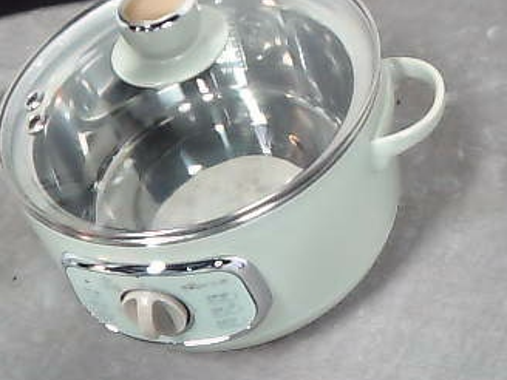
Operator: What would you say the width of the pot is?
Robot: 9.6 inches.
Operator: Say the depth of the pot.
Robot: 21.5 inches.
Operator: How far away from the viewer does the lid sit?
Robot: 15.2 inches.
